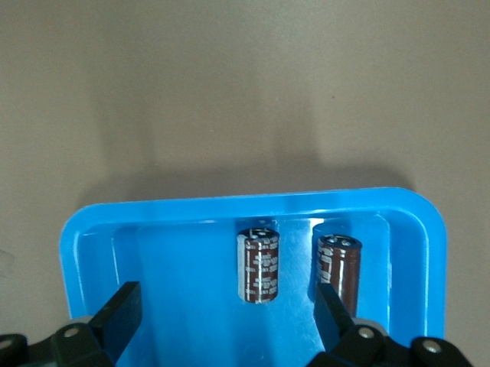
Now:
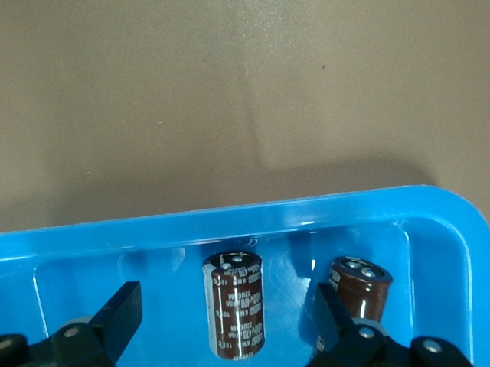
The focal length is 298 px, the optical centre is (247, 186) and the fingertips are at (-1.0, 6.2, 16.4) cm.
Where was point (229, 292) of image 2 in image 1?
[256, 254]
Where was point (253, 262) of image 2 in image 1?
[274, 235]
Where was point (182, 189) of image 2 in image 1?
[223, 180]
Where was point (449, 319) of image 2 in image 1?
[412, 284]
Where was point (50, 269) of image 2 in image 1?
[123, 232]
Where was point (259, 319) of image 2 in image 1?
[275, 277]
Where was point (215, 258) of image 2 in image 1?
[246, 231]
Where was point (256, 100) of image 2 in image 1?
[282, 119]
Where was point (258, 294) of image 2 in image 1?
[276, 258]
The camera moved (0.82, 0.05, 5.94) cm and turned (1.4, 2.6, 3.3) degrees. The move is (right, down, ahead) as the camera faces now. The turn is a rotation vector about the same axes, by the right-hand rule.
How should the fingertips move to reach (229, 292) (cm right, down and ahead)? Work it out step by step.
Match in image 1: (256, 254)
Lens distortion: small
With the camera's turn undone = (256, 254) rotated by (-1.4, -2.6, -3.3) degrees = (247, 261)
Shift in y = 261 - 292 = -31 px
Pixels from centre = 261 - 186 = 75 px
Depth = (focal length · move down - pixels from centre · move ahead) / shift = (298 · 0.05 - 75 · 5.94) / (-31) = (14.9 - 445.5) / (-31) = -430.6 / (-31) = 13.9 cm
Right of the camera = (x - centre x) · depth / focal length = (229 - 247) · 13.9 / 298 = -0.8 cm
Down from the camera = (y - centre y) · depth / focal length = (292 - 186) · 13.9 / 298 = 4.9 cm
From the fingertips = (right, down, depth) - fingertips = (-0.8, 4.9, 13.9) - (-1.0, 6.2, 16.4) = (0.2, -1.3, -2.5) cm
Would closing now pinch that exact spot? maybe
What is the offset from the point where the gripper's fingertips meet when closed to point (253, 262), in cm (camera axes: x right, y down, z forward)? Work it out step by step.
Match in image 1: (274, 235)
Lens distortion: small
With the camera's turn undone = (274, 235) rotated by (-1.4, -2.6, -3.3) degrees = (263, 241)
Shift in y = 241 - 262 = -21 px
Pixels from centre = 241 - 186 = 55 px
Depth = (focal length · move down - pixels from centre · move ahead) / shift = (298 · 0.05 - 55 · 5.94) / (-21) = (14.9 - 326.7) / (-21) = -311.8 / (-21) = 14.8 cm
Right of the camera = (x - centre x) · depth / focal length = (253 - 247) · 14.8 / 298 = 0.3 cm
Down from the camera = (y - centre y) · depth / focal length = (262 - 186) · 14.8 / 298 = 3.8 cm
From the fingertips = (right, down, depth) - fingertips = (0.3, 3.8, 14.8) - (-1.0, 6.2, 16.4) = (1.3, -2.4, -1.6) cm
Would closing now pinch that exact spot? no
